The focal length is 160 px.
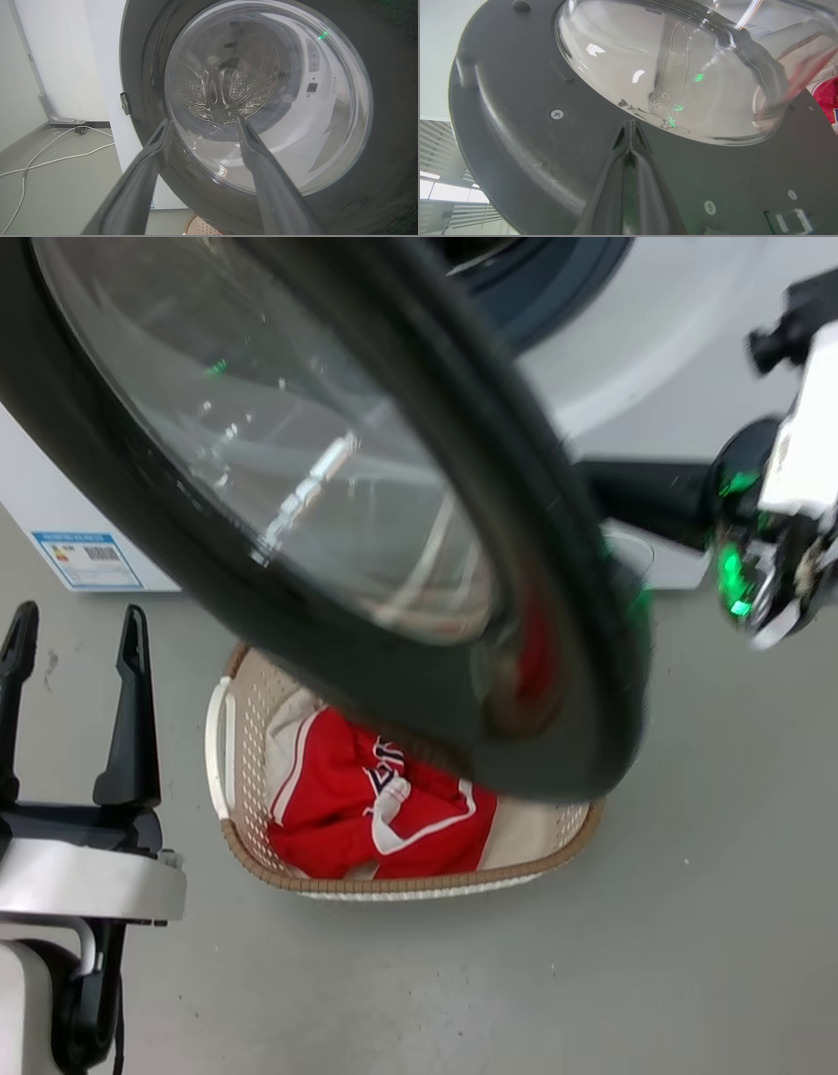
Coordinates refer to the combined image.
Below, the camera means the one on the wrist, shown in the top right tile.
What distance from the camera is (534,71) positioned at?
143 mm

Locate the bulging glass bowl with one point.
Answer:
(649, 59)

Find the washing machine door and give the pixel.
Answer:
(518, 140)

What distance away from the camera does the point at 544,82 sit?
14.0 centimetres

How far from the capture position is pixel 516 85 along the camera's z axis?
13.1cm
